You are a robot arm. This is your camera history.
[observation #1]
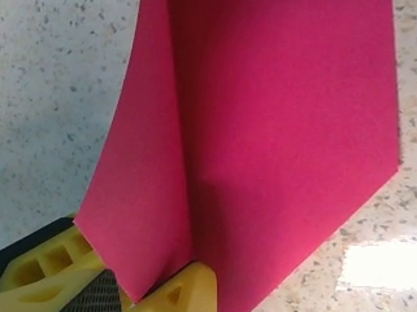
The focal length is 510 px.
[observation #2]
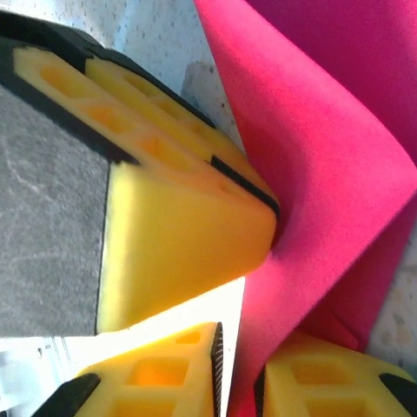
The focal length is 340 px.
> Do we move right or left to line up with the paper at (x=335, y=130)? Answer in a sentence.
Pretty sure it's right.
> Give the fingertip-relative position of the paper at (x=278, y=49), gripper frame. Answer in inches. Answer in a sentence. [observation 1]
Head 0 inches left, 1 inch up and 4 inches forward.
